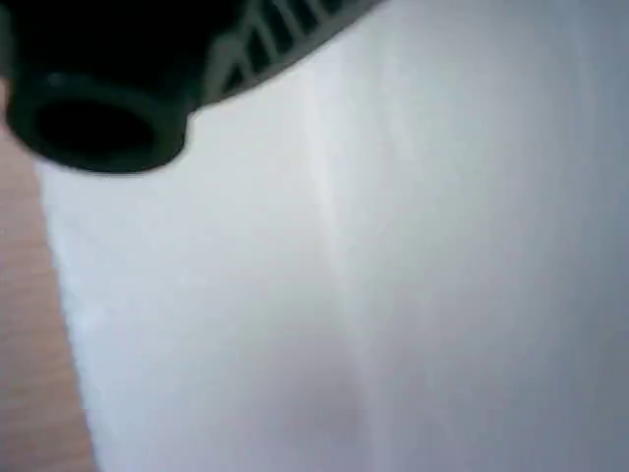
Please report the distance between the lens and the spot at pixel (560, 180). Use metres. approximately 0.238m
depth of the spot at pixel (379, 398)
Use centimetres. approximately 24.7cm
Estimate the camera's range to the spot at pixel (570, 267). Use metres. approximately 0.242m
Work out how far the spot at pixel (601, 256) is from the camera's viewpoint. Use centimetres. approximately 24.1cm
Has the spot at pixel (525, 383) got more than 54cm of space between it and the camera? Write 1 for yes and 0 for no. 0
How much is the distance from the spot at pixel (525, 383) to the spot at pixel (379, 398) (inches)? approximately 3.2in
